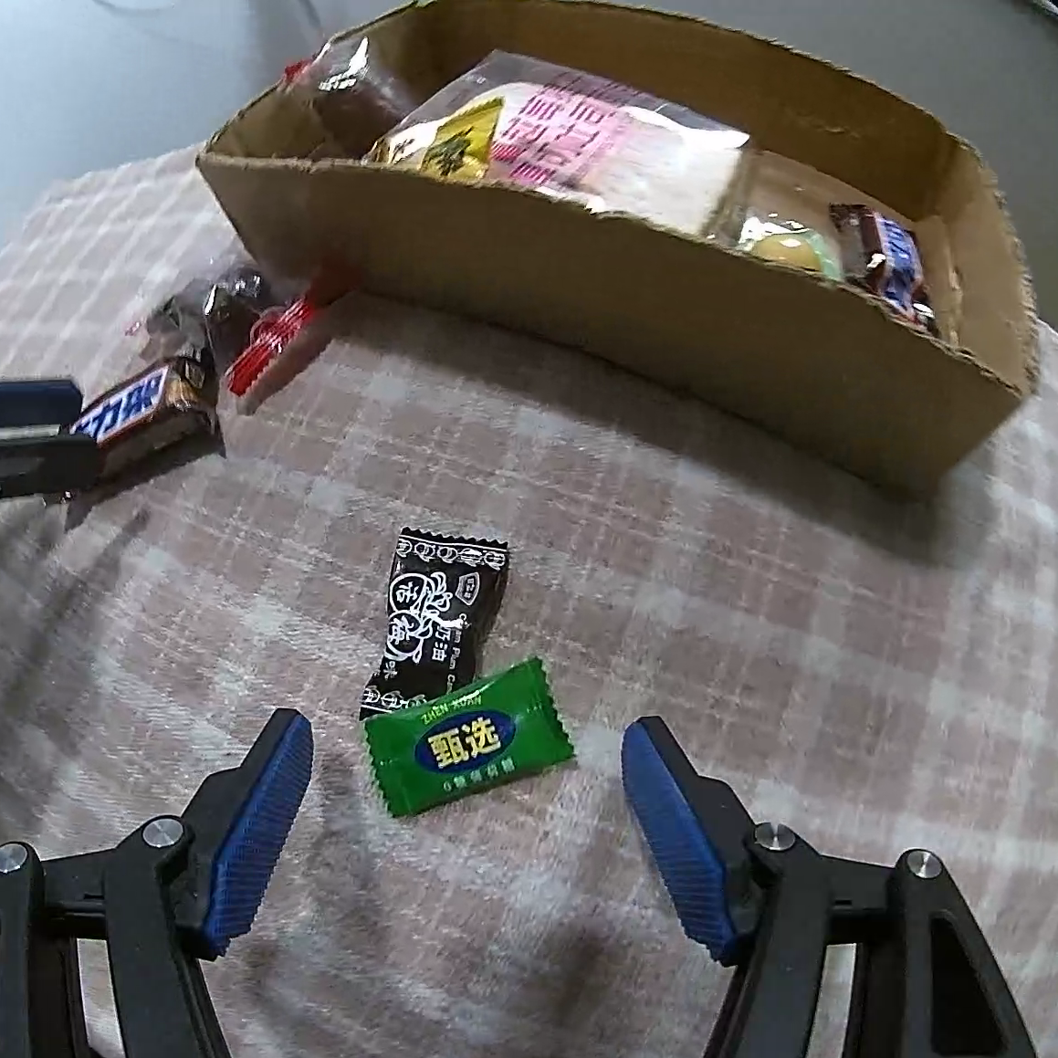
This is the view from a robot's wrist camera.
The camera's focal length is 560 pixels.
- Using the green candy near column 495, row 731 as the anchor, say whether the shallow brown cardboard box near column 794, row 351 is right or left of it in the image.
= right
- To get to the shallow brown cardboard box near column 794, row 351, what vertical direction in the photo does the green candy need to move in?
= up
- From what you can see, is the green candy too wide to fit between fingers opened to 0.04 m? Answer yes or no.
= No.
